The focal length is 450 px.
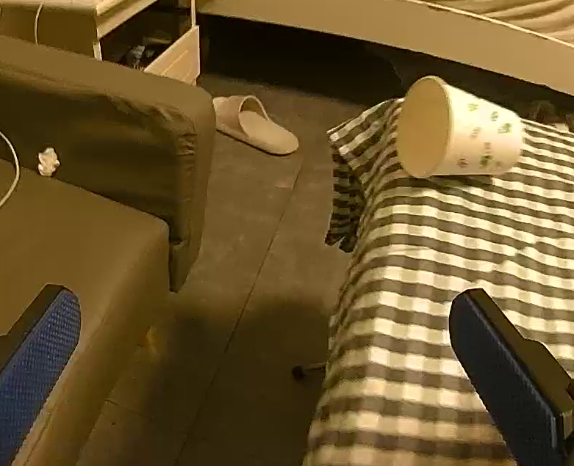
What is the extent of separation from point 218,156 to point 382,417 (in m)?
0.952

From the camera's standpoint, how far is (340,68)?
4.748 ft

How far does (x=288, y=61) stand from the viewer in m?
1.437

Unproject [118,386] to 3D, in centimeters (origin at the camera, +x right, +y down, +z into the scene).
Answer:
(-26.8, 26.0, 67.8)

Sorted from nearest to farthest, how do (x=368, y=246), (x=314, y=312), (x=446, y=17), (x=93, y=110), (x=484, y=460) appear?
(x=484, y=460), (x=368, y=246), (x=93, y=110), (x=314, y=312), (x=446, y=17)

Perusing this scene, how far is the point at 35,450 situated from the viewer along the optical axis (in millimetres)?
344

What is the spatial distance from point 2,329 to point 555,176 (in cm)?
55.6

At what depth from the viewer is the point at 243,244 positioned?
0.917m

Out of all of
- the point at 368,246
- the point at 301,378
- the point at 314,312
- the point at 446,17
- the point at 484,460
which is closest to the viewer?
the point at 484,460

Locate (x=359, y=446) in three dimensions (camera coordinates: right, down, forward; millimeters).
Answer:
(34, 101, 194)

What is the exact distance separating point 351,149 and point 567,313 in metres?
0.256

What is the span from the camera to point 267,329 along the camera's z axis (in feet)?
2.603

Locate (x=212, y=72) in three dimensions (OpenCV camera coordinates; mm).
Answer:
(-236, -503, 1347)

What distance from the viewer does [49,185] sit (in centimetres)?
55.1

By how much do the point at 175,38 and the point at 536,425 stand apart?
46.80 inches

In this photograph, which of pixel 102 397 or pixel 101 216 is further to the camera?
pixel 101 216

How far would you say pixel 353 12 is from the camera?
1022mm

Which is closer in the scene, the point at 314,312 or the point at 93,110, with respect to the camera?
the point at 93,110

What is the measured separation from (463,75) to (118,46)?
3.473ft

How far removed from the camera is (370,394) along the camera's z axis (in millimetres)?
212

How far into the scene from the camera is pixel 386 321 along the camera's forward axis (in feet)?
0.793

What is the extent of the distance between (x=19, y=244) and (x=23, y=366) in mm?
483
